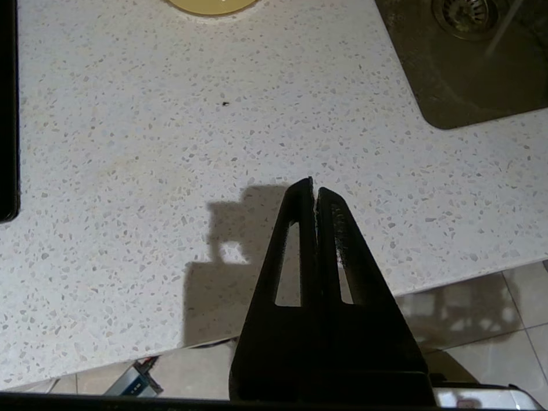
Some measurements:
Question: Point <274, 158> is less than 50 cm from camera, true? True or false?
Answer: true

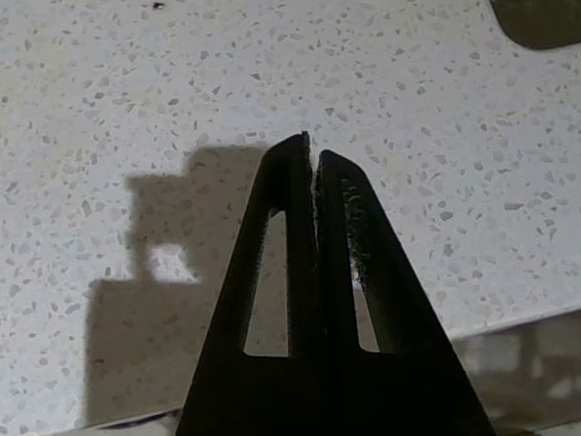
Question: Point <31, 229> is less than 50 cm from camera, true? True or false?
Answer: true

